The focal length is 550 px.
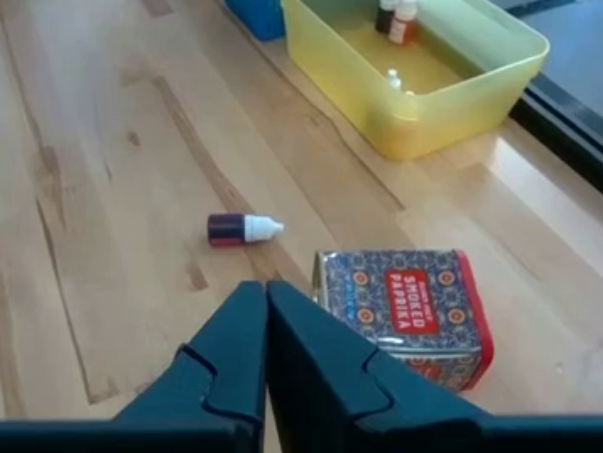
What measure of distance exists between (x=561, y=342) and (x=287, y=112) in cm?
25.0

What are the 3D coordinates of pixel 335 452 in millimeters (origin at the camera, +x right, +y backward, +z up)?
(4, -69, -28)

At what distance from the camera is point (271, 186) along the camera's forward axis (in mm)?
395

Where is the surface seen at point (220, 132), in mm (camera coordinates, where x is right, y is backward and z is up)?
(-65, -428, 74)

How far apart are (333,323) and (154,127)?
0.375m

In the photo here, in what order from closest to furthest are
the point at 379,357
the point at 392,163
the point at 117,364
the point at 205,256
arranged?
the point at 379,357, the point at 117,364, the point at 205,256, the point at 392,163

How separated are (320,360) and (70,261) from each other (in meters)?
0.309

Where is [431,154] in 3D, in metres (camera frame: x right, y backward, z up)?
(0.094, -0.423, 0.053)

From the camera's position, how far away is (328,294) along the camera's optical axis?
0.288 meters

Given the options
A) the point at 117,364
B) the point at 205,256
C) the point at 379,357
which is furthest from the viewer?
the point at 205,256

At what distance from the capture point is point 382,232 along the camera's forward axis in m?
0.374

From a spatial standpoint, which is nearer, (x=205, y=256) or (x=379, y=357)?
(x=379, y=357)

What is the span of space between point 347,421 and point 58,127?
424 millimetres

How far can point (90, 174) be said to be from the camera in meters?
0.392

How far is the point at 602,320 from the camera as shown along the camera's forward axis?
34.3 centimetres

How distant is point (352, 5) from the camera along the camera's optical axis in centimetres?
50.6

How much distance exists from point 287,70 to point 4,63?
264 millimetres

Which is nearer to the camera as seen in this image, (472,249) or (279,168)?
(472,249)

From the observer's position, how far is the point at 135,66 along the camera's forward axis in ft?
1.568

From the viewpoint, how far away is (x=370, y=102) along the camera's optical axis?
39.5 centimetres

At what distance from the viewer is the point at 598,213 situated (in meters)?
0.395

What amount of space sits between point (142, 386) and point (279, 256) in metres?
0.118

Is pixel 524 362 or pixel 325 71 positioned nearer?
pixel 524 362
